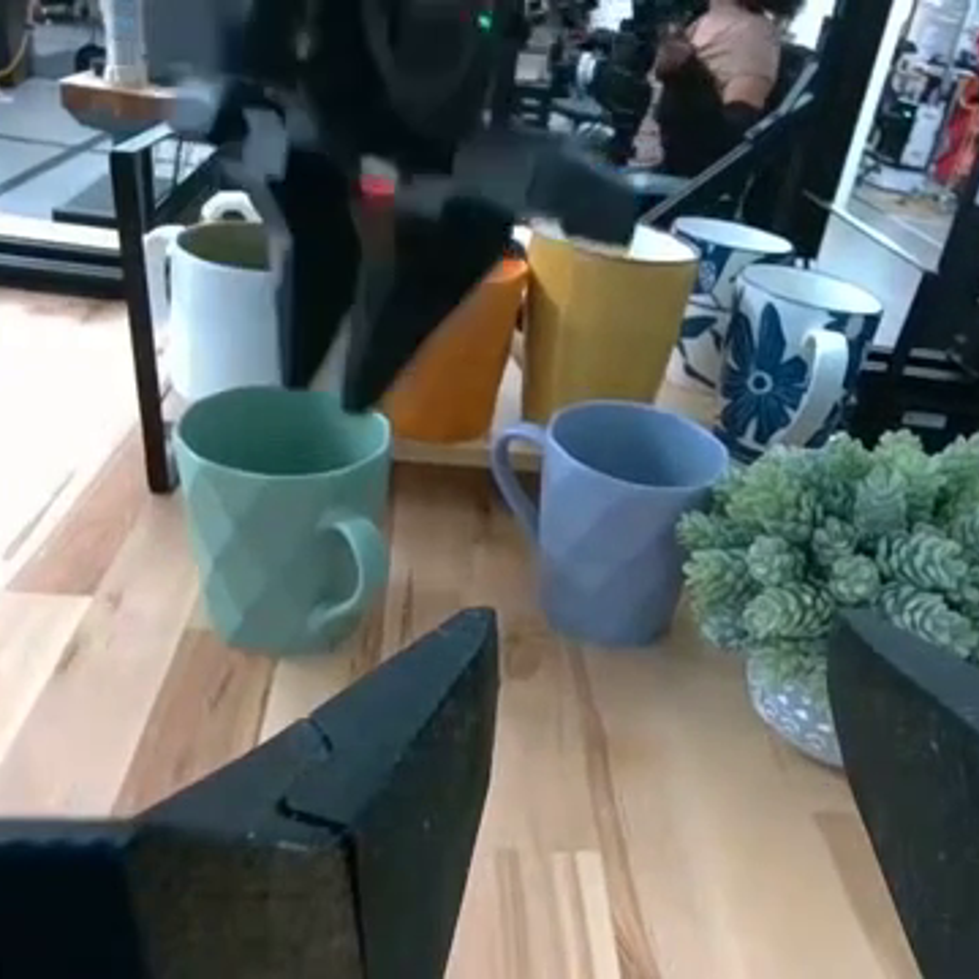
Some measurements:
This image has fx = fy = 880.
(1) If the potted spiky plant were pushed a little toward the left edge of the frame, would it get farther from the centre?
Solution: No.
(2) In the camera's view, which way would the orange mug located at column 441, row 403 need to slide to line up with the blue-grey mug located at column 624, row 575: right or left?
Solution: Right.
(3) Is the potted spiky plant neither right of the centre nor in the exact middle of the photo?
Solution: No.
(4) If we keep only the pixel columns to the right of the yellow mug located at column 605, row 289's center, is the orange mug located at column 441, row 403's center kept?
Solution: No.
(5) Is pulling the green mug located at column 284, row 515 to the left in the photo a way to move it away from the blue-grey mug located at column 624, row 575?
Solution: Yes.
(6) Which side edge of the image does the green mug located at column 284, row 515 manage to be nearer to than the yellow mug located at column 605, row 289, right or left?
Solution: Left.
